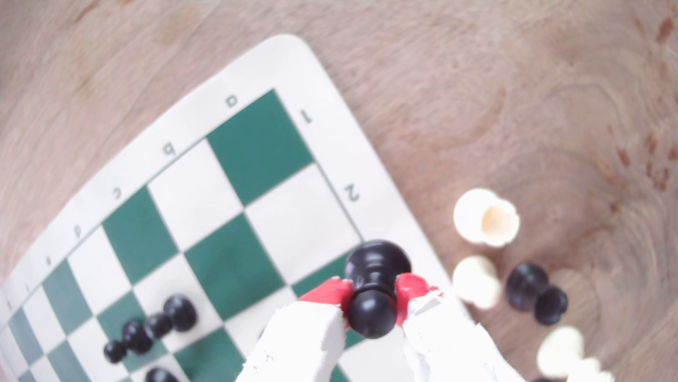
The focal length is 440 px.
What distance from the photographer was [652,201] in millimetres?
172

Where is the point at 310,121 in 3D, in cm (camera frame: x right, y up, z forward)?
(-1.9, 3.3, 18.2)

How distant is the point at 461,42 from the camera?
0.582ft

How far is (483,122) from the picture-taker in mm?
178

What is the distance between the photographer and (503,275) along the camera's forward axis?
0.588ft

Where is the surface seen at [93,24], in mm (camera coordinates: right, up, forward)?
(-156, 104, 190)

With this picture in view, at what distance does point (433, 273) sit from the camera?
180 mm

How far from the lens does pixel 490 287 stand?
6.06 inches

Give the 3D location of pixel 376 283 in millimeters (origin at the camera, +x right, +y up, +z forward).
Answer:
(5, -21, 110)

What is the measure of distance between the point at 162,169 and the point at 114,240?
1.89 inches

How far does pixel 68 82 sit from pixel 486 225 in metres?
0.23

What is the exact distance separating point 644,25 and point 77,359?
389 millimetres

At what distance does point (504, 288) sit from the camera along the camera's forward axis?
179 mm

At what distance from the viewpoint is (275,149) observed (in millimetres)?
183

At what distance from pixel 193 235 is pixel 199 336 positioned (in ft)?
0.16

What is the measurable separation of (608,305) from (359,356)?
4.92 inches

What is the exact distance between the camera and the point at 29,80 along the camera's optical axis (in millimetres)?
195

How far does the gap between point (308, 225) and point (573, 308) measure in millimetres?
129
